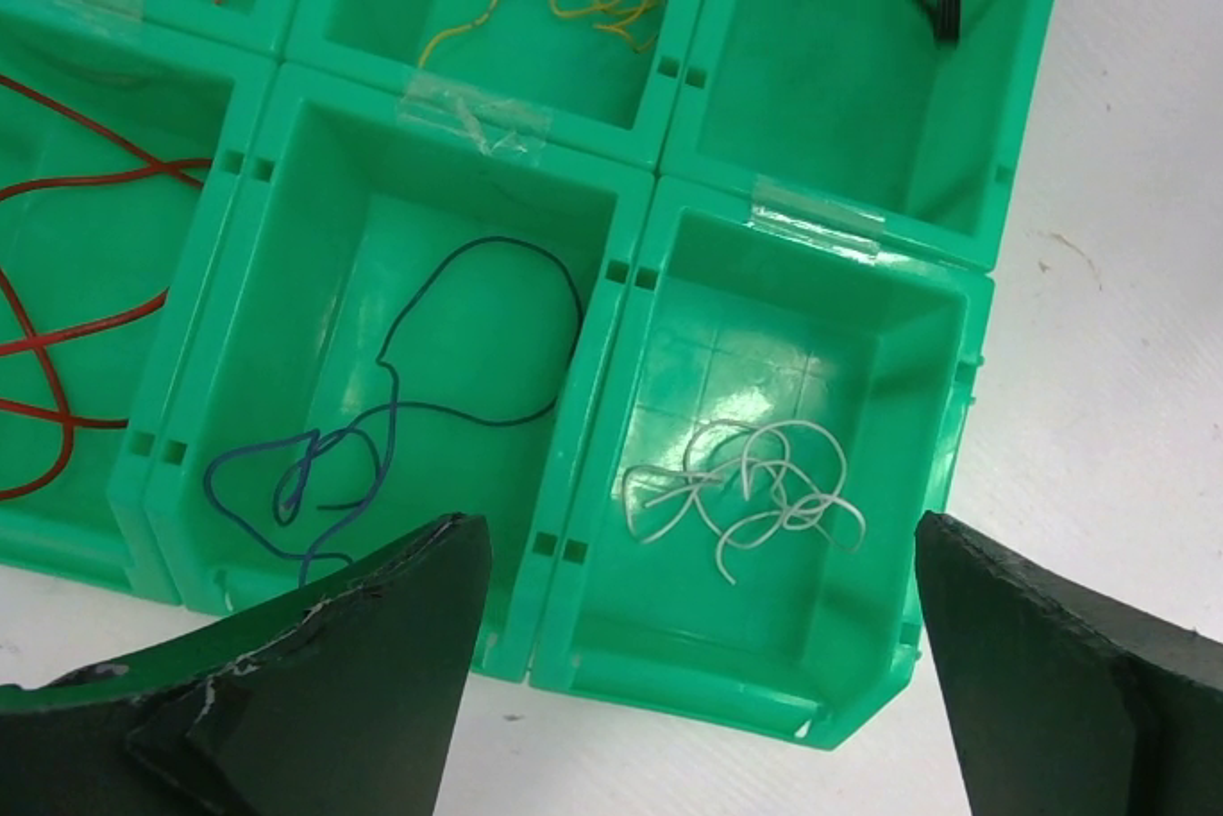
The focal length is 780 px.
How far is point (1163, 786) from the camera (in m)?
0.069
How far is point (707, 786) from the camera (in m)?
0.322
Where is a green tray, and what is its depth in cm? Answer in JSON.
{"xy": [784, 326], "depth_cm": 33.2}
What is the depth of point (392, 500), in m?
0.305
